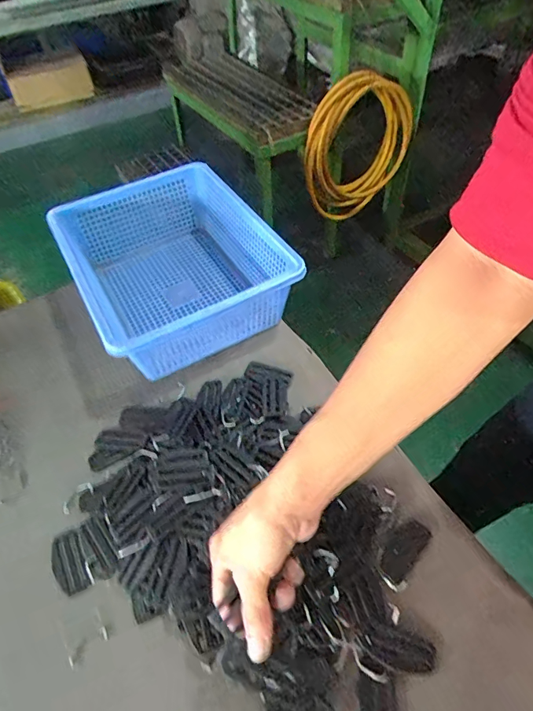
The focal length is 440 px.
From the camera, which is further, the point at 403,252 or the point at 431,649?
the point at 403,252

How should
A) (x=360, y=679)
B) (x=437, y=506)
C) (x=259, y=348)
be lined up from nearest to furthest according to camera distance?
(x=360, y=679)
(x=437, y=506)
(x=259, y=348)

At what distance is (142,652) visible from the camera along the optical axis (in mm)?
363

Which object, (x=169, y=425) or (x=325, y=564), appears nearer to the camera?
(x=325, y=564)

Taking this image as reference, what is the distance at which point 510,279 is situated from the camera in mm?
277

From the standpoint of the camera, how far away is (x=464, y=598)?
14.90 inches

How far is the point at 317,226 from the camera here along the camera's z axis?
5.272ft

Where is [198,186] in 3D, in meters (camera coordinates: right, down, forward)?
(-0.106, -0.263, 0.686)

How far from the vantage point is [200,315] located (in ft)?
1.539

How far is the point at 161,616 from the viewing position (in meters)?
0.377

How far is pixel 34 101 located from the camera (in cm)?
205.4

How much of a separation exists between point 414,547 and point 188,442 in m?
0.243

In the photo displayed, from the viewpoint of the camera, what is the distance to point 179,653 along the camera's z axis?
36.0 cm

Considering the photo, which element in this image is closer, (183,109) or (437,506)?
(437,506)

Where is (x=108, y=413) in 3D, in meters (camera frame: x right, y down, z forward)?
(-0.185, 0.068, 0.518)

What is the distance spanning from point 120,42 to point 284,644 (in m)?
2.548

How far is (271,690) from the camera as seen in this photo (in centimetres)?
34.1

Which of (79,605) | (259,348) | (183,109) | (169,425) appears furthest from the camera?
(183,109)

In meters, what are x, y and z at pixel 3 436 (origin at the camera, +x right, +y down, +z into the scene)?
(-0.297, 0.091, 0.498)

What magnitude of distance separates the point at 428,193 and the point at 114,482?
4.843 feet

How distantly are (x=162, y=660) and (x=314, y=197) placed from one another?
127.6 centimetres

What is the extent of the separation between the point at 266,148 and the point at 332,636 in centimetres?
119.7

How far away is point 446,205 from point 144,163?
1167 millimetres
